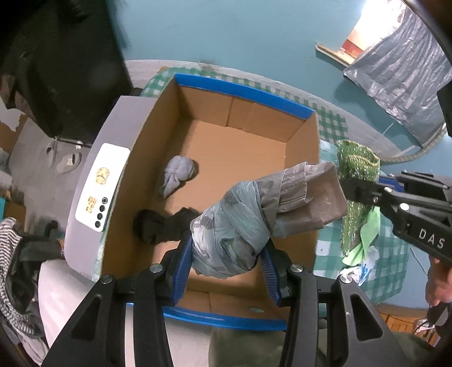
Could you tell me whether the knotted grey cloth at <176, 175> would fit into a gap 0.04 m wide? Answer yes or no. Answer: no
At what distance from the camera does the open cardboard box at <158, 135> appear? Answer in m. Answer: 0.235 m
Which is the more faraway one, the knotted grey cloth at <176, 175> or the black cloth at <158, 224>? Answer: the knotted grey cloth
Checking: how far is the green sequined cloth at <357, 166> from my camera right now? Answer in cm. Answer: 10.5 cm
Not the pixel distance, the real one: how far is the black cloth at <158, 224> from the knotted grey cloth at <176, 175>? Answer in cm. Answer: 7.9 cm
